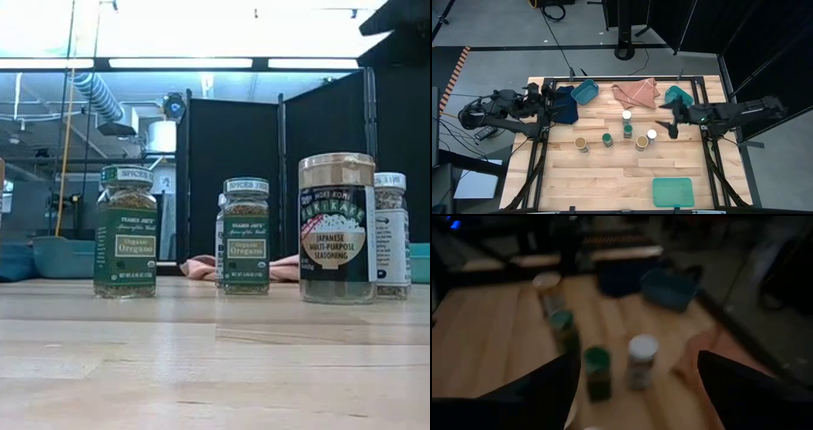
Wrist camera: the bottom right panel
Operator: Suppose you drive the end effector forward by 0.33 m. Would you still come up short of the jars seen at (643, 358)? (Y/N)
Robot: N
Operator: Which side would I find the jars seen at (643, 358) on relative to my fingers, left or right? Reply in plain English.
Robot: For the jars seen at (643, 358), it's right.
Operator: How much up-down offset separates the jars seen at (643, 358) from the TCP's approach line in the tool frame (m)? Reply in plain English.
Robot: That's 0.100 m down, gripper frame.
